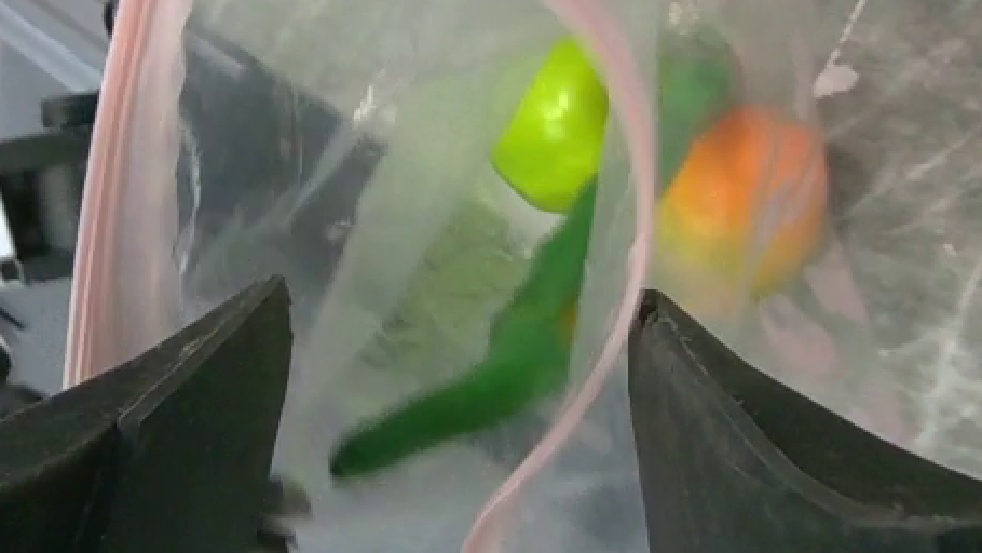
Is it a move to the right to line the TCP up with the zipper at x=126, y=106? Reply YES or NO. NO
How far forward, along the gripper's axis, is the zipper at x=126, y=106 from the tips of the jaws, in inches? 0.6 inches.
